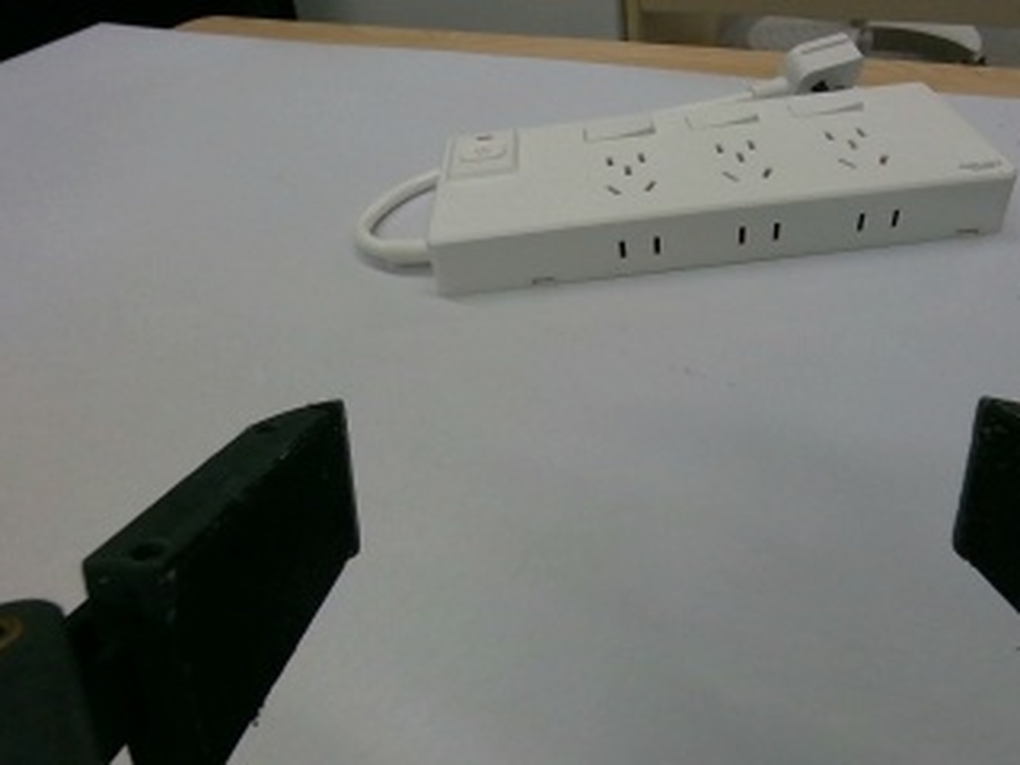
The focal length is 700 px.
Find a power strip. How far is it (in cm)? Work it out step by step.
Position in the image: (855, 167)
Edges: (430, 217), (997, 152)
Size in the image = sqrt((997 - 430)^2 + (217 - 152)^2) = 571 px
True size ≈ 21.1 cm
Distance from the camera = focal length * true size / size in the image = 700 * 21.1 / 571 = 25.9 cm
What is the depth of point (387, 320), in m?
0.255
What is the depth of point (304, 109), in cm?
41.1
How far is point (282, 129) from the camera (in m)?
0.393
